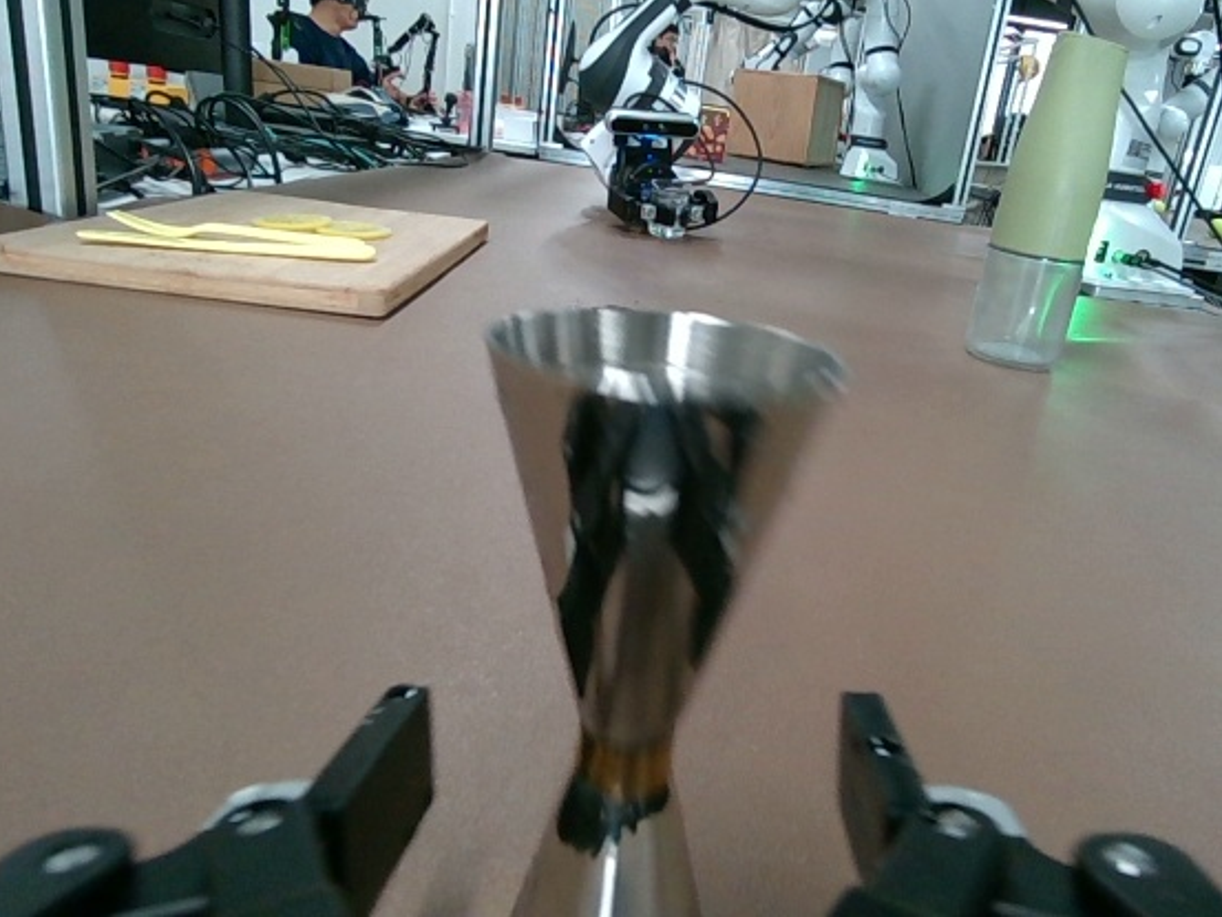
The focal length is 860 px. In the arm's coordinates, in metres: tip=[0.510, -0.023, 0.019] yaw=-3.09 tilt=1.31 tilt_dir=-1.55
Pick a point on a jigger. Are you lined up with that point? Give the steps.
Jigger: pixel (661, 454)
Going straight down, the gripper lands at: (621, 851)
Offset right in the image ~ -0.001 m
Offset up in the image ~ -0.028 m (measured parallel to the ground, though from here the point appears above the landing spot)
Image right, in the arm's axes = (cos(yaw), sin(yaw)) = (cos(-3.09), sin(-3.09)) = (-0.999, -0.052)
Image up, in the arm's axes = (-sin(yaw), cos(yaw)) = (0.052, -0.999)
Move = offset right * image right + offset up * image up = -0.001 * (-0.999, -0.052) + (-0.028) * (0.052, -0.999) = (0.000, 0.028) m
Target = tip + move = (0.510, -0.023) + (0.000, 0.028) = (0.510, 0.005) m
Length of the move = sqrt(0.000**2 + 0.028**2) = 0.028 m
Lined up (within 0.02 m)? 0.028 >= 0.02, so no
